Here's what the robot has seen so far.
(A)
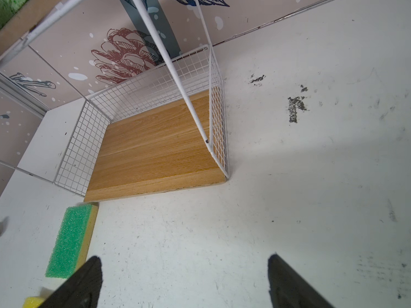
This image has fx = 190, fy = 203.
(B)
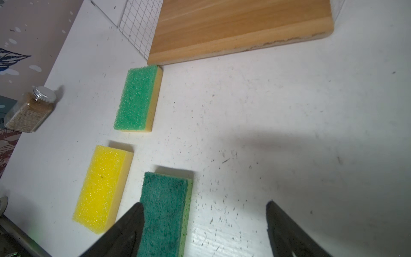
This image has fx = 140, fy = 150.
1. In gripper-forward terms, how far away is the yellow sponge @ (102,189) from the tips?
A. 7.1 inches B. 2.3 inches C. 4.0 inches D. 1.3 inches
C. 4.0 inches
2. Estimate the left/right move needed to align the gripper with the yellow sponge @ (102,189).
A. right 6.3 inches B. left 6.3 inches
B. left 6.3 inches
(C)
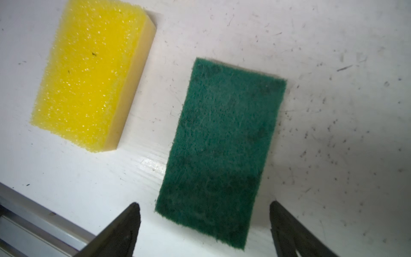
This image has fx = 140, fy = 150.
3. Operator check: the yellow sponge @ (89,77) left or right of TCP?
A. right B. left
B. left
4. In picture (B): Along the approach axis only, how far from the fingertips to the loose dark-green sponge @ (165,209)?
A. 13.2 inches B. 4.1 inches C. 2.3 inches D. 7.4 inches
C. 2.3 inches
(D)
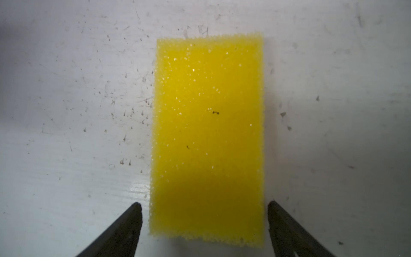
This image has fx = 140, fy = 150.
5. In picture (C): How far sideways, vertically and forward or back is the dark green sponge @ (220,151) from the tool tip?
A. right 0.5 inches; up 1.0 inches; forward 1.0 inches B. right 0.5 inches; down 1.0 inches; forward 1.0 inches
A. right 0.5 inches; up 1.0 inches; forward 1.0 inches
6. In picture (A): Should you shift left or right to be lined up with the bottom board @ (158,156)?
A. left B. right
A. left
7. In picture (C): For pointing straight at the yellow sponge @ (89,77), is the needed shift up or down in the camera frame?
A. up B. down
A. up
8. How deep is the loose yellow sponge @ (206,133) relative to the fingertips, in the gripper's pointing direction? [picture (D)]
0.6 inches
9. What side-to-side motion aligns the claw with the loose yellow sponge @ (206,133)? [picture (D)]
right 0.1 inches
